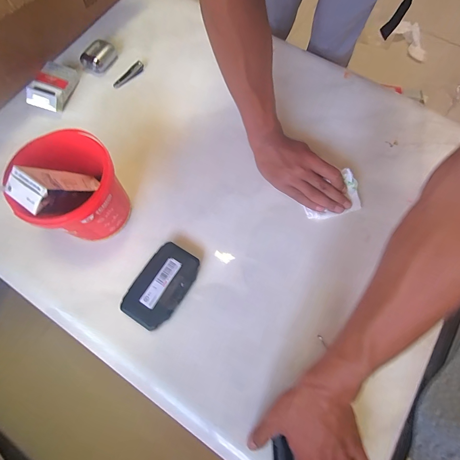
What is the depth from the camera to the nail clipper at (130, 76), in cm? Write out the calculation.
Edges: (115, 88), (143, 62)
Actual size across the line of sight ≈ 7.8 cm
Size in the image = √((143 − 115)² + (88 − 62)²) = 38 px
Focal length ≈ 270 px
Depth = focal length × actual size / size in the image = 270 × 7.8 / 38 = 55.4 cm
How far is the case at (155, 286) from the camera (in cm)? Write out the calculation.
Edges: (185, 250), (135, 321)
Actual size across the line of sight ≈ 13.6 cm
Size in the image = √((185 − 135)² + (321 − 250)²) = 87 px
Depth = focal length × actual size / size in the image = 270 × 13.6 / 87 = 42.2 cm
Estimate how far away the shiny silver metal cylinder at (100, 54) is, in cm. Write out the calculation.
Edges: (111, 42), (87, 70)
Actual size across the line of sight ≈ 7.6 cm
Size in the image = √((111 − 87)² + (70 − 42)²) = 37 px
Depth = focal length × actual size / size in the image = 270 × 7.6 / 37 = 55.5 cm
